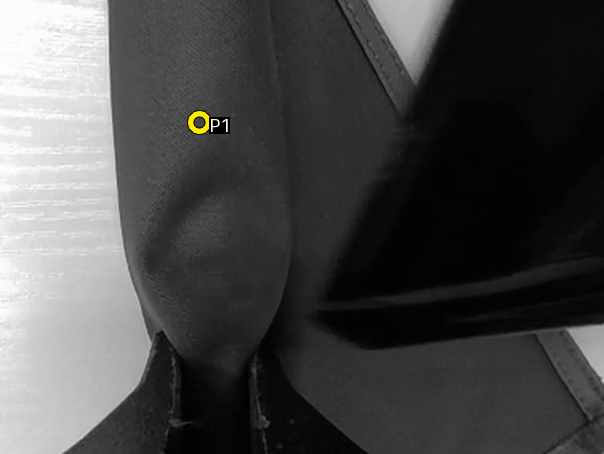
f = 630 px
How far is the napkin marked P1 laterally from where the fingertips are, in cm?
0.4 cm to the left.
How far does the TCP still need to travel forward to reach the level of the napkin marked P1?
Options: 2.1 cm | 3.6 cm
2.1 cm
